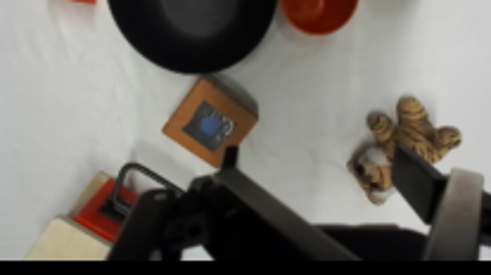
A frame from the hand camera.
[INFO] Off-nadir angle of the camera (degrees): 19
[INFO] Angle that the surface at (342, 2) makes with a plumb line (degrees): 15
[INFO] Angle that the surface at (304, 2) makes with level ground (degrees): 2
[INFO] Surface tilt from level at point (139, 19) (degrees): 64
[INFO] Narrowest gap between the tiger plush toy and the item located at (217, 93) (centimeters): 14.8
